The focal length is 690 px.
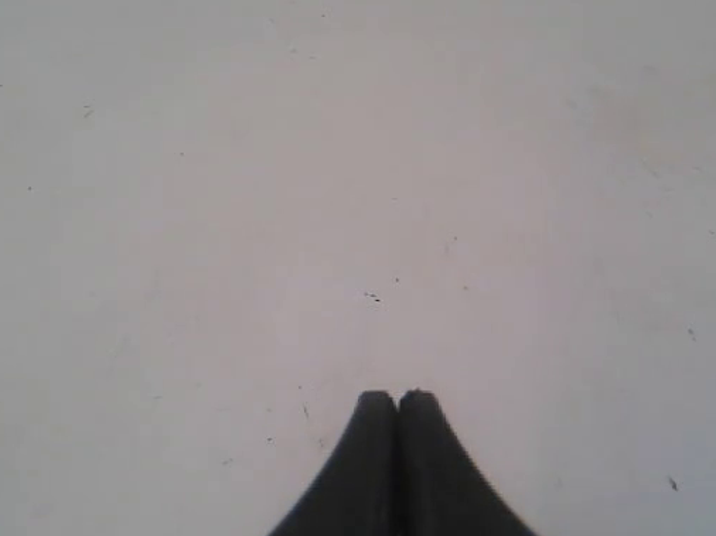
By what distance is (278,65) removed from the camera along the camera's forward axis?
0.485 meters

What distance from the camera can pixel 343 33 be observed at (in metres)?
0.521

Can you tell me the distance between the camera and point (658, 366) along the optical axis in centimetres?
28.1

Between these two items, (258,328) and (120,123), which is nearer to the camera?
(258,328)

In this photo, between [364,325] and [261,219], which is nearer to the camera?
[364,325]

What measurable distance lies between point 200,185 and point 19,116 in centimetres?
14.6

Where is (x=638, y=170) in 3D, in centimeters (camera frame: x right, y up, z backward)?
(15.4, 5.4, -37.8)

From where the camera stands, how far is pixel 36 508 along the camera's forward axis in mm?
254

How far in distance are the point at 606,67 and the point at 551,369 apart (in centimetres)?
27.2

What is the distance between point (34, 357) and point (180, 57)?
271mm

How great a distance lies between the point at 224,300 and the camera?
319mm

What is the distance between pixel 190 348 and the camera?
0.986 feet

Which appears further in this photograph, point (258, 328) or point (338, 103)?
point (338, 103)

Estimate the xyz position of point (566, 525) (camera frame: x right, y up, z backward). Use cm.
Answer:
(7.1, -8.7, -23.7)

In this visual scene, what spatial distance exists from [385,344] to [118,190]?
0.597 ft

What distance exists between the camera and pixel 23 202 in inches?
14.92

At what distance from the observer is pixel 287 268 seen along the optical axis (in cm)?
33.4

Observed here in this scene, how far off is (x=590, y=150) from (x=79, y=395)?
292mm

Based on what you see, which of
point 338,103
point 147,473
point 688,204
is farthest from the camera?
point 338,103

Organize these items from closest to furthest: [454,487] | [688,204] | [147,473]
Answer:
[454,487]
[147,473]
[688,204]

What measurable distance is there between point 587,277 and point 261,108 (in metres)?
0.234

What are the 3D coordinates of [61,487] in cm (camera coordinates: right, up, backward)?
(-10.6, -7.9, -25.9)

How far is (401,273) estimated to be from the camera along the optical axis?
327mm
